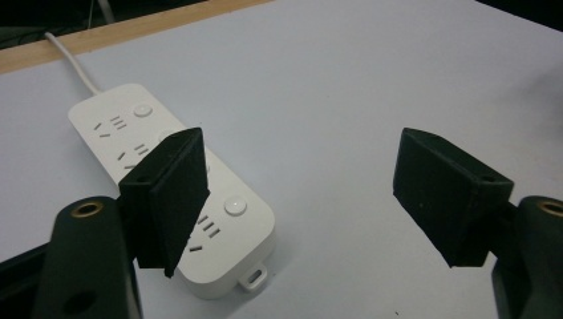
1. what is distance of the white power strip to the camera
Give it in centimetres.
18.0 cm
